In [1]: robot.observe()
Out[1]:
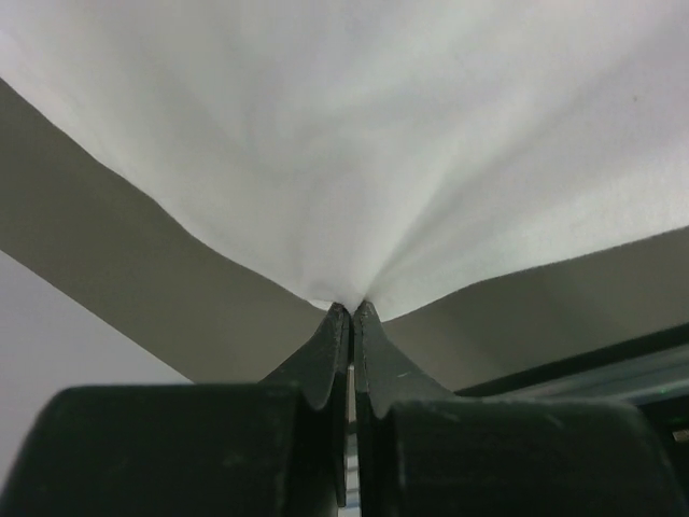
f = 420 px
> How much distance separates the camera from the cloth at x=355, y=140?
About 15.2 centimeters from the camera.
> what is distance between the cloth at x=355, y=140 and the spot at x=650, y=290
Close to 13.4 centimeters.
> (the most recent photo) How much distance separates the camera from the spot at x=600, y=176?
The depth is 14.2 centimeters.
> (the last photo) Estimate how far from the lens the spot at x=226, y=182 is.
About 17.5 centimeters from the camera.
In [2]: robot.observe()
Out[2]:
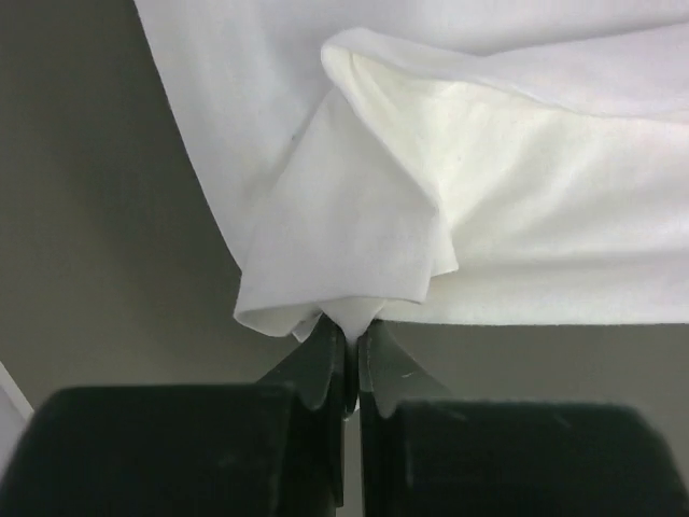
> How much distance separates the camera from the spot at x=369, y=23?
I'd say 11.1 centimeters.
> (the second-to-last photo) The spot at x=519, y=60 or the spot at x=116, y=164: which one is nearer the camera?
The closer one is the spot at x=519, y=60.
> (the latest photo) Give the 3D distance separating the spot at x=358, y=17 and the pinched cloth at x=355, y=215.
I'd say 5.3 centimeters.
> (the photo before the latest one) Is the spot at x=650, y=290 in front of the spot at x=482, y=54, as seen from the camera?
no
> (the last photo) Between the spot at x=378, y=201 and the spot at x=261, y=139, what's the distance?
Around 3.9 centimeters.
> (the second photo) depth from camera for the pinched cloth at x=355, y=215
Depth: 12.1 centimeters.
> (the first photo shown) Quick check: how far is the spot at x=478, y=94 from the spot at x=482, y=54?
It's about 1.2 centimeters.
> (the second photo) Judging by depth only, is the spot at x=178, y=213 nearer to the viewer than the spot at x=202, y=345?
yes
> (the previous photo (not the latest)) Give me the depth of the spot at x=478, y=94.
Roughly 13.3 centimeters from the viewpoint.
